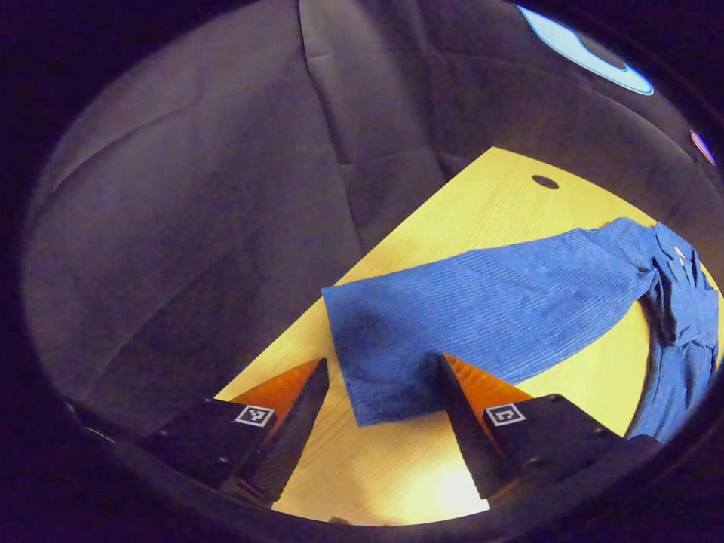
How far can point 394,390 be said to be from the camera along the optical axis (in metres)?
0.137

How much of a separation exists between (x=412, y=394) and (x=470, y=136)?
21.03 inches

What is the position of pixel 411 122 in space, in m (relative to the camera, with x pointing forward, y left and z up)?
(0.424, -0.099, 0.371)

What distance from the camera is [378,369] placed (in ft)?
0.488

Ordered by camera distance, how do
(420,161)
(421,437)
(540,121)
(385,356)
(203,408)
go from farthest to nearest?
(420,161)
(540,121)
(385,356)
(421,437)
(203,408)

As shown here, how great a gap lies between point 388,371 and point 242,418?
0.345 ft

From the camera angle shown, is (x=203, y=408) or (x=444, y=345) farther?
(x=444, y=345)

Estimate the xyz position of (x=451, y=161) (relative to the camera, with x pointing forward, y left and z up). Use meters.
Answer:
(0.483, -0.203, 0.297)

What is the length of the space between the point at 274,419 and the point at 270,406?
0.012m

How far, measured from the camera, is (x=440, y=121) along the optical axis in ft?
1.340

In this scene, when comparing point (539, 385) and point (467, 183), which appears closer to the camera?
point (539, 385)

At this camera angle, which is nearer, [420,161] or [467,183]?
[467,183]

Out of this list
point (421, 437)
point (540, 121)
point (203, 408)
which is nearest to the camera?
point (203, 408)

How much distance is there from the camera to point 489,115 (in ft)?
1.079

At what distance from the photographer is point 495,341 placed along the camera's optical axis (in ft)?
0.481

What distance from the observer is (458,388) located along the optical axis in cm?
9.5

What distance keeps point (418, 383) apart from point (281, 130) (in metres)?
0.403

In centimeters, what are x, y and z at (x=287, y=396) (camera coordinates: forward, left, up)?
(8.8, 3.3, -6.1)

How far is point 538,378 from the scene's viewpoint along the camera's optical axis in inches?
4.70

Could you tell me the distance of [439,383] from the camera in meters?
0.133

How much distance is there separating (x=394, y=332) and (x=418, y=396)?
0.055m

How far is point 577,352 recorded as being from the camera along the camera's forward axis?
0.396 ft

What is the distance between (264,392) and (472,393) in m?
0.093
